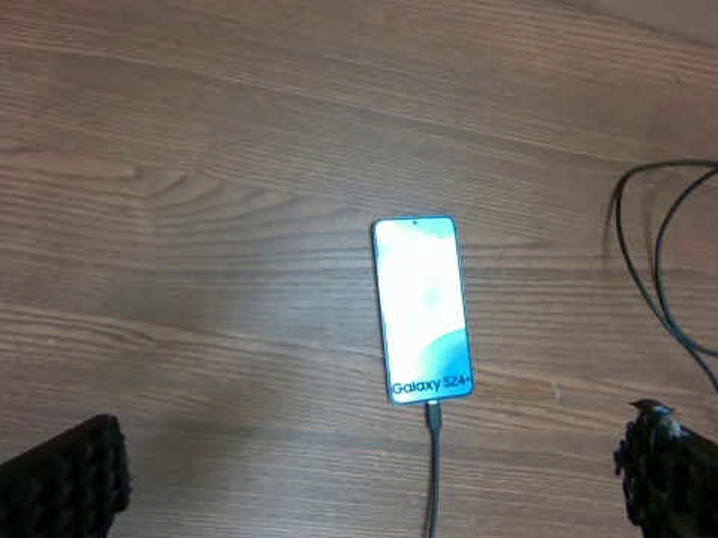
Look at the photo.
Is it more than 300 mm from the camera to the surface at column 364, row 57? Format: JSON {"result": true}
Find the depth of the surface at column 572, row 192. Answer in mm. Format: JSON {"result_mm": 471}
Is the surface at column 433, row 211 nearer than 600 mm to the camera or not? Format: JSON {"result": true}
Which is further off, the surface at column 513, row 495 or the surface at column 39, row 293? Format: JSON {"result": "surface at column 513, row 495"}
From where this photo was taken, how far away is the surface at column 591, row 446? Answer in mm. Format: JSON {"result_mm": 443}
Report the depth value at the surface at column 314, row 405. Answer in mm. Format: JSON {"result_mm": 396}
